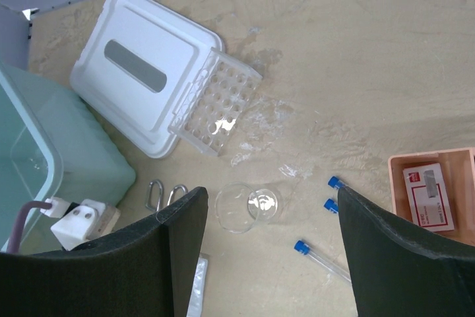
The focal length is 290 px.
| distance, fingertips to the teal bin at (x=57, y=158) | 31.8 cm. |
| required lateral move for the white lid | Left. |
| the white lid depth | 47.0 cm. |
